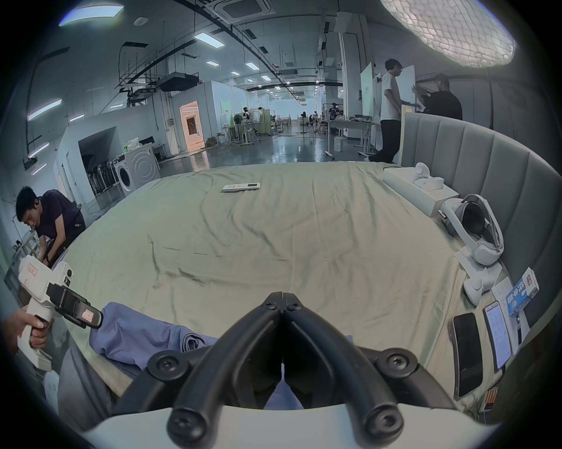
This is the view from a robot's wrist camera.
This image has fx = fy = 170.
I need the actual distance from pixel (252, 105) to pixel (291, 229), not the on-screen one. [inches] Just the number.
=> 285.4
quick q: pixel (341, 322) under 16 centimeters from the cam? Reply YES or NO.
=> NO
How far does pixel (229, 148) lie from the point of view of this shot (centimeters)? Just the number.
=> 502.1
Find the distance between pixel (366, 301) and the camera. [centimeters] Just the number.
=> 24.0
